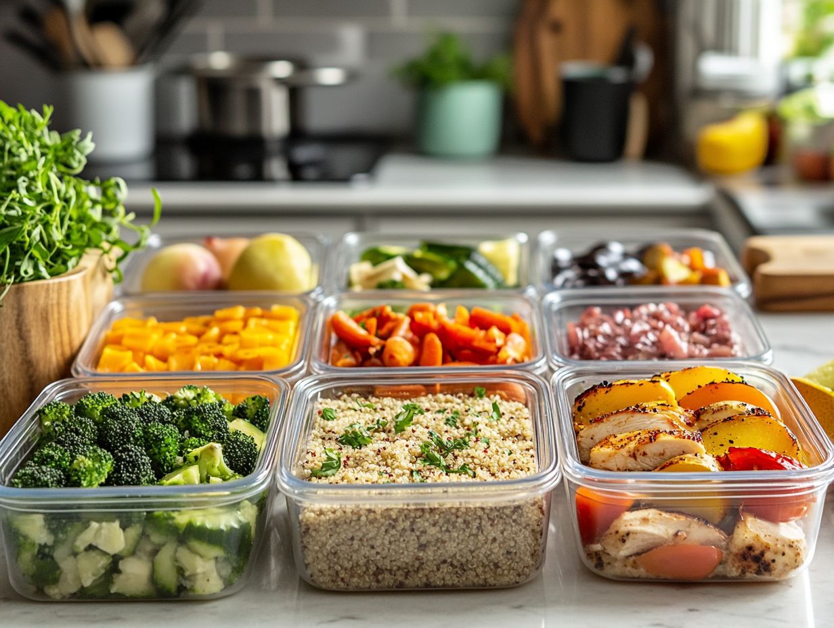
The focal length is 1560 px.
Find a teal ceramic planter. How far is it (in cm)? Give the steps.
Pixel: (459, 119)
Edge pixels: (417, 135), (501, 106)
Apparent size = sqrt((501 - 417)^2 + (135 - 106)^2) = 89 px
Real size: about 11.5 cm
Distance from the camera = focal length * real size / apparent size = 1560 * 11.5 / 89 = 201.6 cm
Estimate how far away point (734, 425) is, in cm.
95.1
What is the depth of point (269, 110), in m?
1.974
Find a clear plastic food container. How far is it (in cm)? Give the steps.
Pixel: (418, 511)
Edge pixels: (288, 509), (550, 494)
Apparent size = sqrt((550 - 288)^2 + (509 - 494)^2) = 262 px
Real size: about 15.5 cm
Distance from the camera = focal length * real size / apparent size = 1560 * 15.5 / 262 = 92.3 cm
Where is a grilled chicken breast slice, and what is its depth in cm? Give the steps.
Pixel: (657, 533)
Edge pixels: (602, 536), (726, 534)
Apparent size = sqrt((726 - 602)^2 + (536 - 534)^2) = 124 px
Real size: about 7.2 cm
Distance from the camera = focal length * real size / apparent size = 1560 * 7.2 / 124 = 90.6 cm
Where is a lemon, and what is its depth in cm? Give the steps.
Pixel: (273, 265)
Edge pixels: (232, 268), (311, 262)
Apparent size = sqrt((311 - 232)^2 + (268 - 262)^2) = 79 px
Real size: about 6.6 cm
Distance from the camera = focal length * real size / apparent size = 1560 * 6.6 / 79 = 130.3 cm
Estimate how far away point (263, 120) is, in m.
1.976
